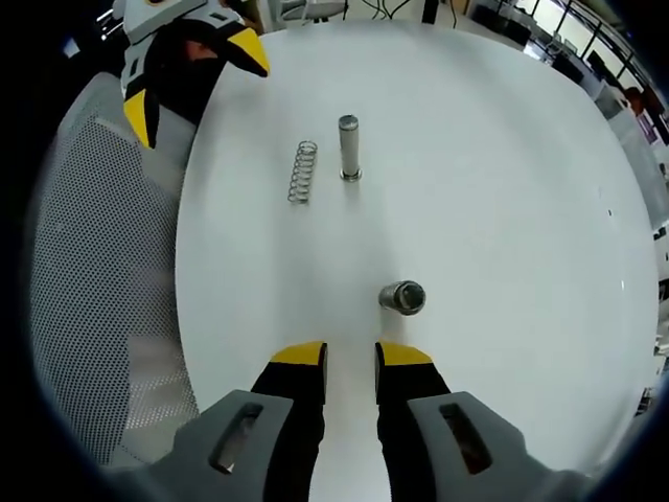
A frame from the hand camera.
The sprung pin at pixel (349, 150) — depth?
13.6cm.
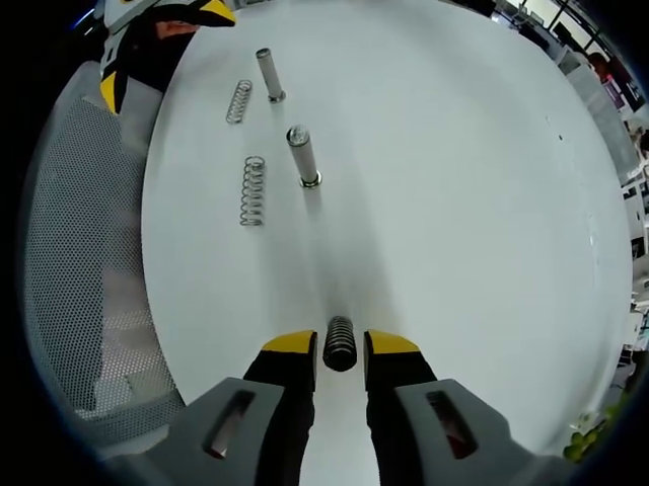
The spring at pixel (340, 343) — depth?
10.3cm.
